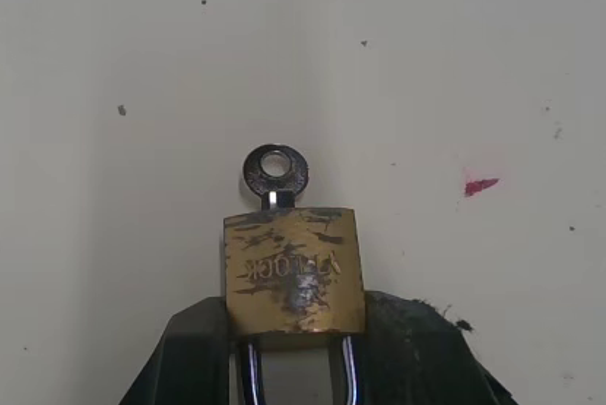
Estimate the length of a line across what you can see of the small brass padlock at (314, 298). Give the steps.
Actual size ≈ 2.2 cm
Opposite edges: (227, 301), (364, 297)
Size in the image = √((364 - 227)² + (301 - 297)²) = 137 px
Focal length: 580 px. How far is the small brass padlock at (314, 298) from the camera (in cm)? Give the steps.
Distance = focal length · actual size / size in the image = 580 · 2.2 / 137 = 9.3 cm
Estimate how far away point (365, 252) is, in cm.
10.8
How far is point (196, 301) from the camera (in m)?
0.10
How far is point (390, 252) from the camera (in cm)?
10.8
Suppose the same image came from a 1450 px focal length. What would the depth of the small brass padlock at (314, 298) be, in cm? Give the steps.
Distance = focal length · actual size / size in the image = 1450 · 2.2 / 137 = 23.3 cm
